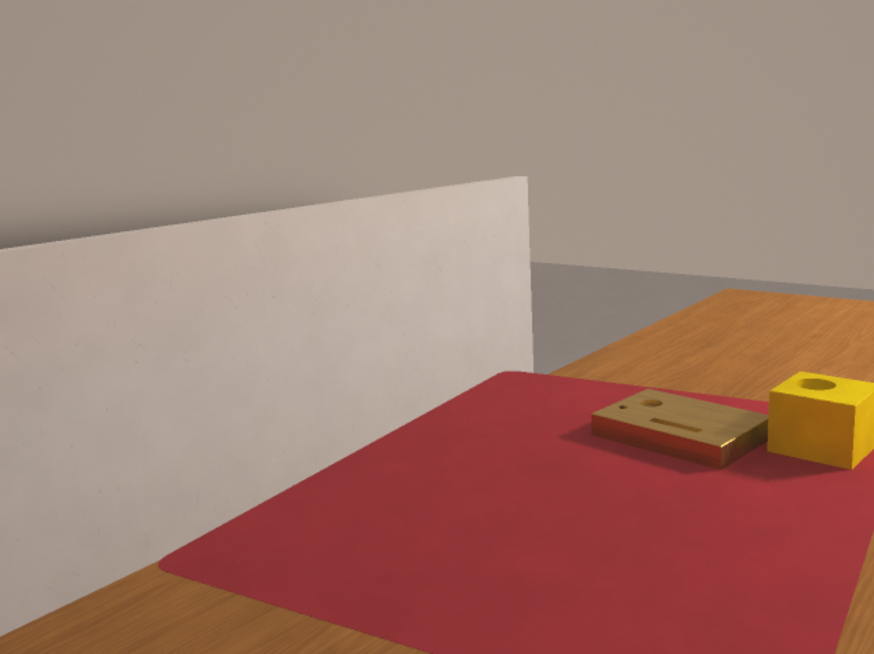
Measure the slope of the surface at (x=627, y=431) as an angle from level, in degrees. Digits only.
89
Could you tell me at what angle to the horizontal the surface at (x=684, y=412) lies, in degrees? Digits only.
0
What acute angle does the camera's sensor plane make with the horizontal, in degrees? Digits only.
76
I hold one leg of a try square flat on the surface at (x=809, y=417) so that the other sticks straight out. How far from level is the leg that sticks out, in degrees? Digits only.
0
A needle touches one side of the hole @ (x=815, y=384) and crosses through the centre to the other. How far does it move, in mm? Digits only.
28
